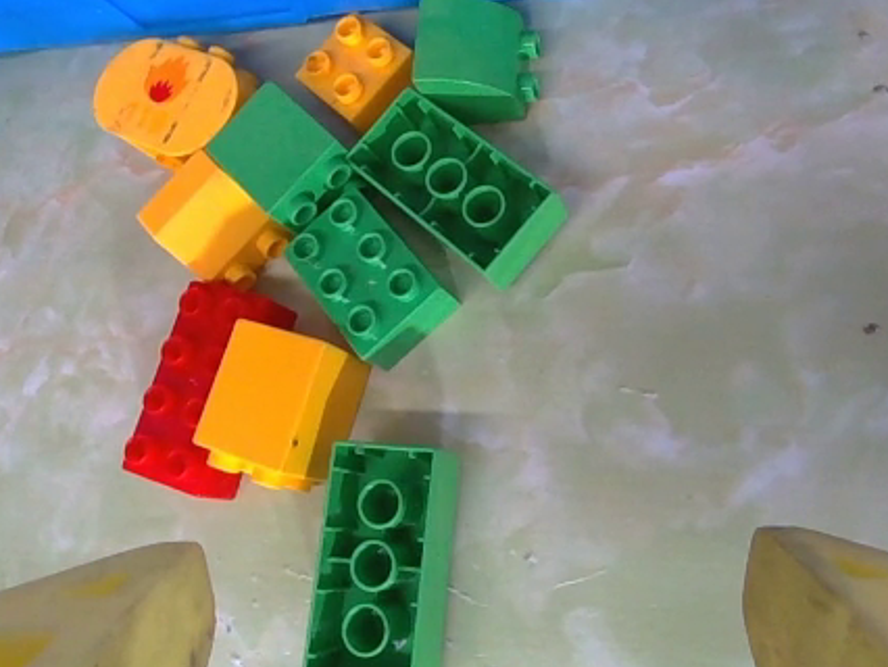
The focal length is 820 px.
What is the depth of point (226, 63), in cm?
27.6
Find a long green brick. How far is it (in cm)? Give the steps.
Position in the image: (380, 567)
Opposite edges: (320, 562), (448, 580)
Apparent span = sqrt((448 - 320)^2 + (580 - 562)^2) = 129 px
Real span: about 3.5 cm
Distance = focal length * real span / apparent span = 820 * 3.5 / 129 = 22.2 cm
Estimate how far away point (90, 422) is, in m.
0.285
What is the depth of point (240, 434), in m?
0.228
